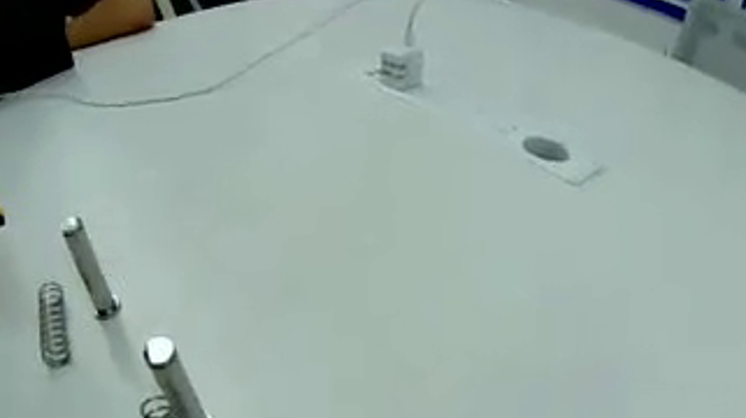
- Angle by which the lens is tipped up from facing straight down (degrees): 55°
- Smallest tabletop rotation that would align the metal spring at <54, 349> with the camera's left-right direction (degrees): 60°
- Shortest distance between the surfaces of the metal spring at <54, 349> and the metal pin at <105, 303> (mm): 19 mm
